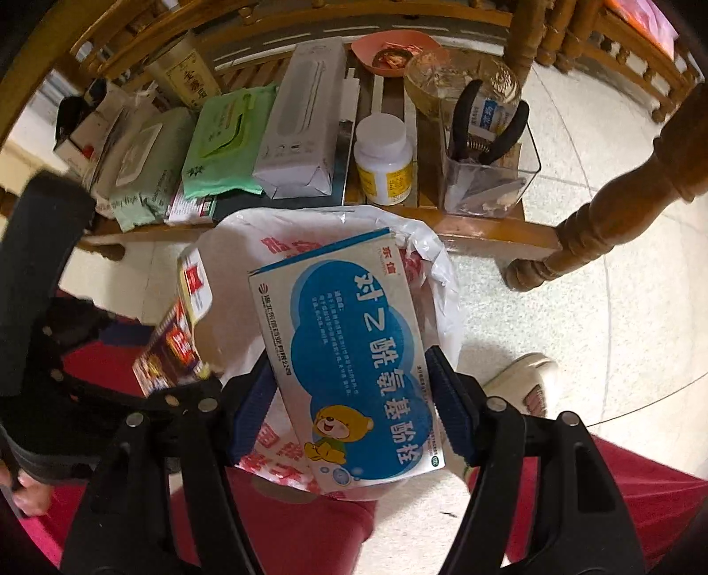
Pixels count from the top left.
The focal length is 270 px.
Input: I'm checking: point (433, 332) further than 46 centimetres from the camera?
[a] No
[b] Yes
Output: [a] No
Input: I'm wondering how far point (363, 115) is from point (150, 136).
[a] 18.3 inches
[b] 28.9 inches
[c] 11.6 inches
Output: [c] 11.6 inches
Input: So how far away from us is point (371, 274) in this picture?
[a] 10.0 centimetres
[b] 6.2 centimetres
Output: [a] 10.0 centimetres
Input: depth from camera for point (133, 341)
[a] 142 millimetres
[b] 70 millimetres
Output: [a] 142 millimetres
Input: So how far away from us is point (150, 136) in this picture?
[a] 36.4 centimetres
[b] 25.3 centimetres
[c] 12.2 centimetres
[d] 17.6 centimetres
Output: [b] 25.3 centimetres
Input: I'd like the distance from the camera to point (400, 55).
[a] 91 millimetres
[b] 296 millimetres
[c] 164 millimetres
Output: [b] 296 millimetres
